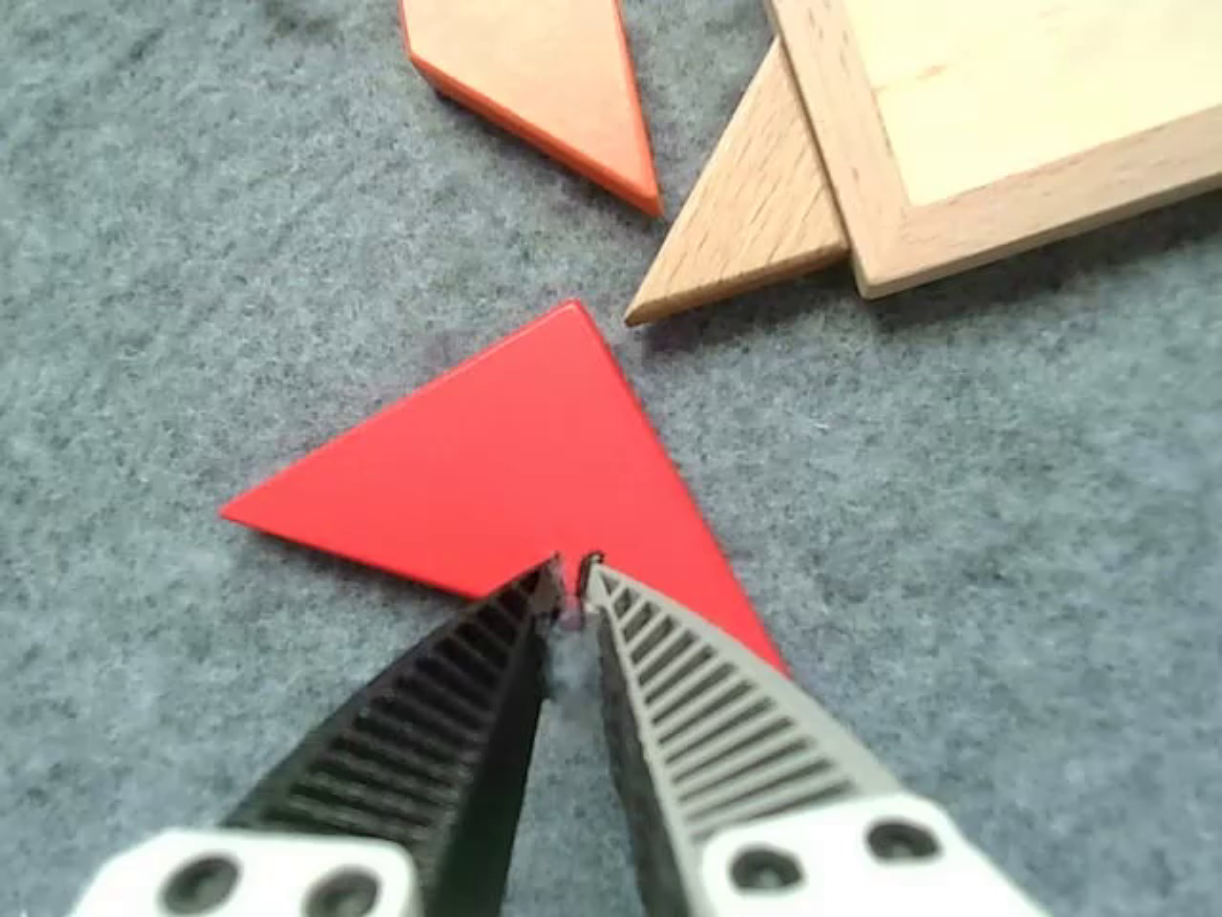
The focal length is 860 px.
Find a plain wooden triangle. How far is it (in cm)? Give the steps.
Location: (747, 199)
Endpoints: (698, 180), (842, 259)
Size in pixels = √((842 − 698)² + (259 − 180)²) = 164 px
True size ≈ 2.4 cm
Depth = focal length × true size ÷ size in pixels = 860 × 2.4 ÷ 164 = 12.6 cm
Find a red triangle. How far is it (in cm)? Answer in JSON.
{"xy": [503, 461], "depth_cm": 13.1}
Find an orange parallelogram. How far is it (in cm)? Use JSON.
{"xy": [533, 77], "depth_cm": 13.4}
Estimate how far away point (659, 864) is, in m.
0.082
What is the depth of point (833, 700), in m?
0.129
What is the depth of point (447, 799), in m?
0.082
